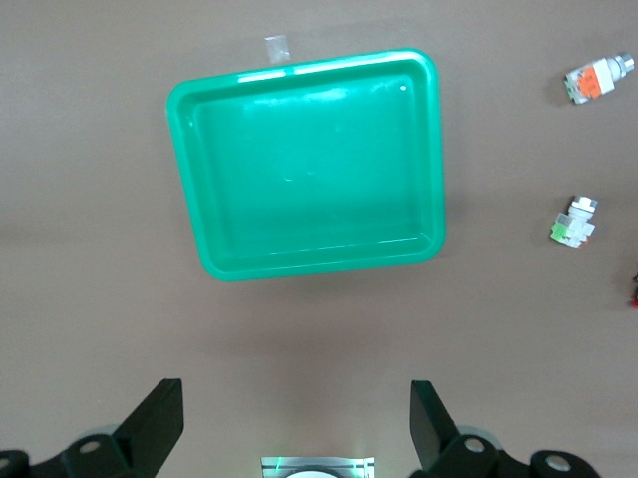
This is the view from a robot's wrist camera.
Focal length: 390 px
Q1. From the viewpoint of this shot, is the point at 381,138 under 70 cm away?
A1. Yep.

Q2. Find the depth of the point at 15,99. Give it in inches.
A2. 19.9 in.

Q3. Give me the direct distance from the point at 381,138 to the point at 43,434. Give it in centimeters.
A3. 76.1 cm.

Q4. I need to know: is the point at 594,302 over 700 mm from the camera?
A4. Nope.

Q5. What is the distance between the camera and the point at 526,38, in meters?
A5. 0.454 m.

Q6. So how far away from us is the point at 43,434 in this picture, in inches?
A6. 26.6 in.

